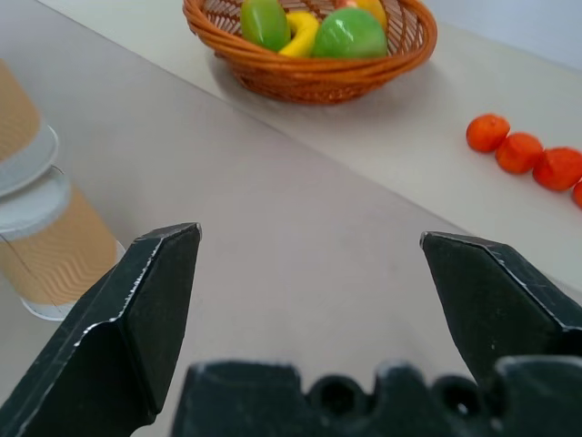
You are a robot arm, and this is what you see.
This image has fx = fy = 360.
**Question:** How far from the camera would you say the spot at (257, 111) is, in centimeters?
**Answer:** It's roughly 39.4 cm from the lens.

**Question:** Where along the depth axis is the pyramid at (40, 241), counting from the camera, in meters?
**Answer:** Around 0.188 m.

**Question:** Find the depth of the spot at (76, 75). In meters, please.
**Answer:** 0.412 m, roughly.

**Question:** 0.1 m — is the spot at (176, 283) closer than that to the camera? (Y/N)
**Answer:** Y

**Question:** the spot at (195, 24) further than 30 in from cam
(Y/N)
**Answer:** N

